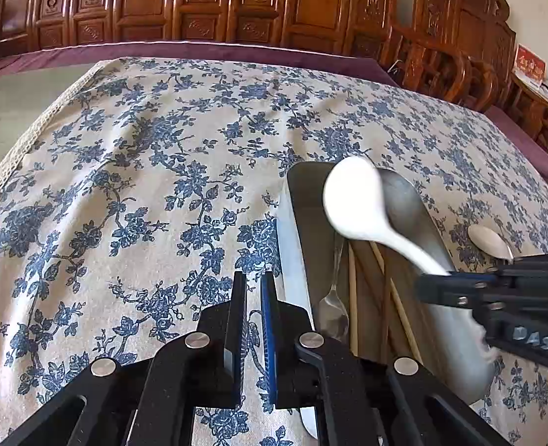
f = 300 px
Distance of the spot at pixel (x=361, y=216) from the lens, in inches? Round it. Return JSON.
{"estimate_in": 7}
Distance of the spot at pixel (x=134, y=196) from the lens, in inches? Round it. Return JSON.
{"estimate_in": 10}
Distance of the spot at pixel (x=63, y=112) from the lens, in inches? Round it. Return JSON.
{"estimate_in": 14}
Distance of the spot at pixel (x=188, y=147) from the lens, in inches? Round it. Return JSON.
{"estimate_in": 13}
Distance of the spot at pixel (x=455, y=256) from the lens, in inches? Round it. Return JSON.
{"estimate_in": 11}
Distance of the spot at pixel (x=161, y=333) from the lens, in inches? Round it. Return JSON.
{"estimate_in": 7}
